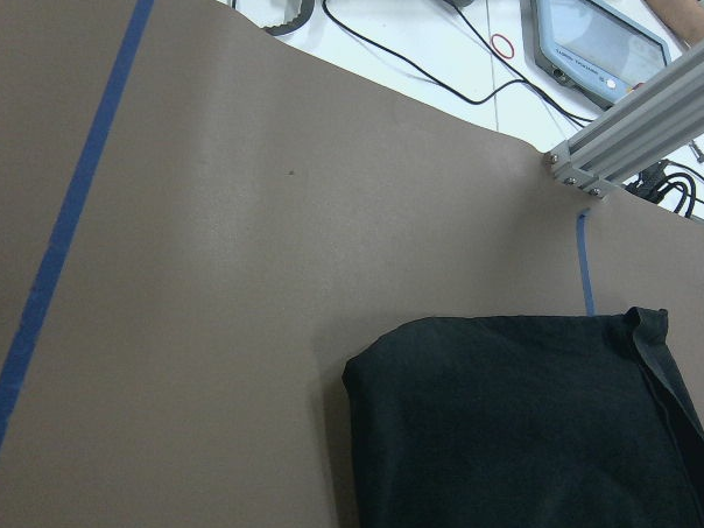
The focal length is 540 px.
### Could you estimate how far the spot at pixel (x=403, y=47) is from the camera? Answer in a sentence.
The range from the camera to the spot at pixel (x=403, y=47) is 661mm.

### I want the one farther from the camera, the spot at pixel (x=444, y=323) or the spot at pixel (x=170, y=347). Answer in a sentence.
For the spot at pixel (x=444, y=323) versus the spot at pixel (x=170, y=347), the deeper object is the spot at pixel (x=444, y=323).

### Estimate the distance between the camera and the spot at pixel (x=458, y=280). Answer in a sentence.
Measured from the camera, the spot at pixel (x=458, y=280) is 409mm away.

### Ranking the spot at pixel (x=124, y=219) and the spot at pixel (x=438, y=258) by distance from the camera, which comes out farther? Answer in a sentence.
Seen from the camera, of the spot at pixel (x=124, y=219) and the spot at pixel (x=438, y=258) the further one is the spot at pixel (x=438, y=258).

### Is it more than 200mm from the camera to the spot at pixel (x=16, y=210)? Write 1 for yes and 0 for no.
1

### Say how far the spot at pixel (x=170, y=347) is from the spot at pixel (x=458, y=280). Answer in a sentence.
As the crow flies, the spot at pixel (x=170, y=347) to the spot at pixel (x=458, y=280) is 215mm.

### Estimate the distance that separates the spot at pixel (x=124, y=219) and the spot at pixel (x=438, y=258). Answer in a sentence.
The estimated distance from the spot at pixel (x=438, y=258) to the spot at pixel (x=124, y=219) is 219mm.

